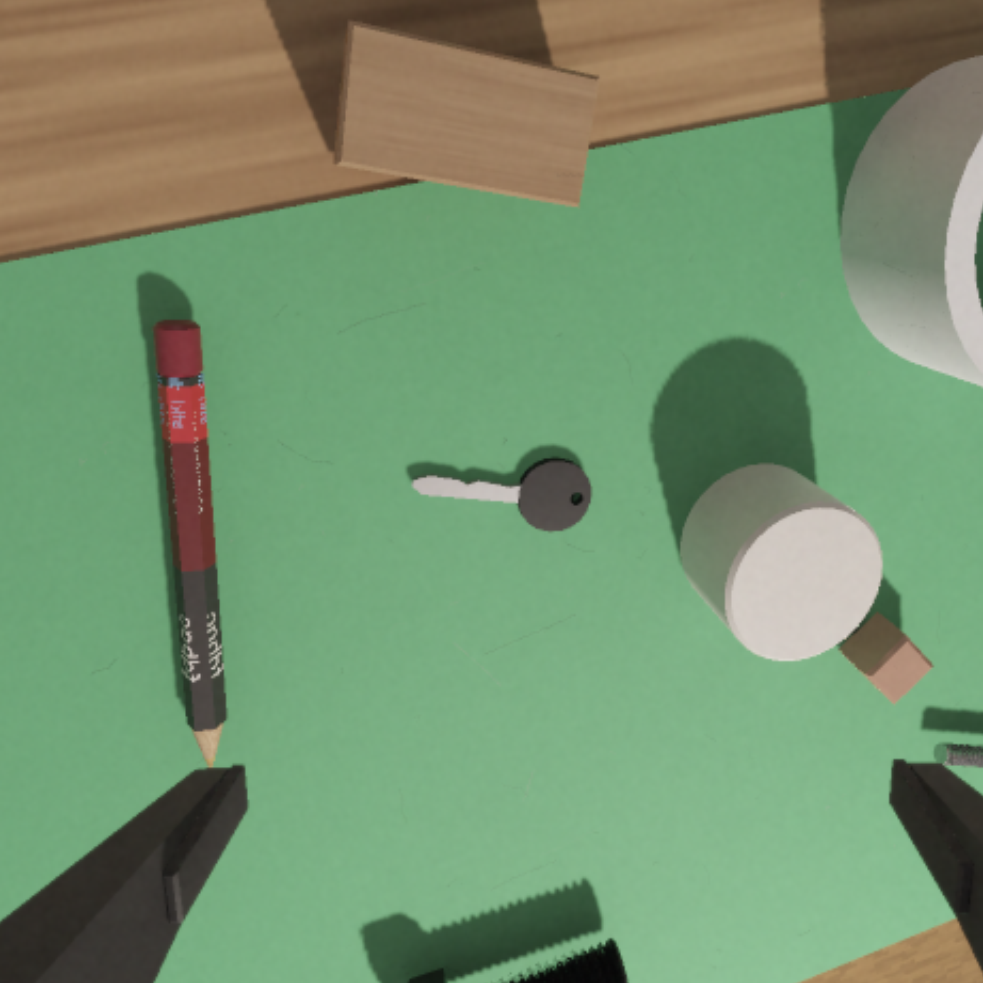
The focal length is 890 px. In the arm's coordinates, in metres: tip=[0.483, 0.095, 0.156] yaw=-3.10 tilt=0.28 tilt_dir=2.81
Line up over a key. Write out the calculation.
Key: at (532, 493)
Spot straight below the gripper: (436, 450)
Offset right in the image ~ 0.026 m
Offset up in the image ~ -0.014 m
Image right, in the arm's axes = (cos(yaw), sin(yaw)) = (cos(-3.10), sin(-3.10)) = (-0.999, -0.042)
Image up, in the arm's axes = (-sin(yaw), cos(yaw)) = (0.042, -0.999)
Move = offset right * image right + offset up * image up = 0.026 * (-0.999, -0.042) + (-0.014) * (0.042, -0.999) = (-0.027, 0.013) m
Goal = tip + move = (0.483, 0.095) + (-0.027, 0.013) = (0.456, 0.108) m
Distance to move = sqrt((-0.027)**2 + 0.013**2) = 0.030 m
Lined up to begin with (within 0.02 m)? 0.030 >= 0.02, so no
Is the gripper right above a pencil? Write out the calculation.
Pencil: at (192, 527)
Spot straight below the gripper: (436, 450)
Offset right in the image ~ -0.064 m
Offset up in the image ~ -0.012 m
Image right, in the arm's axes = (cos(yaw), sin(yaw)) = (cos(-3.10), sin(-3.10)) = (-0.999, -0.042)
Image up, in the arm's axes = (-sin(yaw), cos(yaw)) = (0.042, -0.999)
Move = offset right * image right + offset up * image up = -0.064 * (-0.999, -0.042) + (-0.012) * (0.042, -0.999) = (0.063, 0.015) m
Goal = tip + move = (0.483, 0.095) + (0.063, 0.015) = (0.546, 0.110) m
Distance to move = sqrt(0.063**2 + 0.015**2) = 0.065 m
Lined up (within 0.02 m)? 0.065 >= 0.02, so no
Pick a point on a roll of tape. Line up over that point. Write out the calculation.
Roll of tape: at (945, 186)
Spot straight below the gripper: (436, 450)
Offset right in the image ~ 0.124 m
Offset up in the image ~ 0.071 m
Image right, in the arm's axes = (cos(yaw), sin(yaw)) = (cos(-3.10), sin(-3.10)) = (-0.999, -0.042)
Image up, in the arm's axes = (-sin(yaw), cos(yaw)) = (0.042, -0.999)
Move = offset right * image right + offset up * image up = 0.124 * (-0.999, -0.042) + 0.071 * (0.042, -0.999) = (-0.121, -0.076) m
Goal = tip + move = (0.483, 0.095) + (-0.121, -0.076) = (0.362, 0.019) m
Distance to move = sqrt((-0.121)**2 + (-0.076)**2) = 0.143 m
Lined up to begin with (within 0.02 m)? 0.143 >= 0.02, so no
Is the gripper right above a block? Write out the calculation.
Block: at (463, 116)
Spot straight below the gripper: (436, 450)
Offset right in the image ~ 0.007 m
Offset up in the image ~ 0.087 m
Image right, in the arm's axes = (cos(yaw), sin(yaw)) = (cos(-3.10), sin(-3.10)) = (-0.999, -0.042)
Image up, in the arm's axes = (-sin(yaw), cos(yaw)) = (0.042, -0.999)
Move = offset right * image right + offset up * image up = 0.007 * (-0.999, -0.042) + 0.087 * (0.042, -0.999) = (-0.003, -0.087) m
Goal = tip + move = (0.483, 0.095) + (-0.003, -0.087) = (0.480, 0.008) m
Distance to move = sqrt((-0.003)**2 + (-0.087)**2) = 0.087 m
Lined up (within 0.02 m)? 0.087 >= 0.02, so no
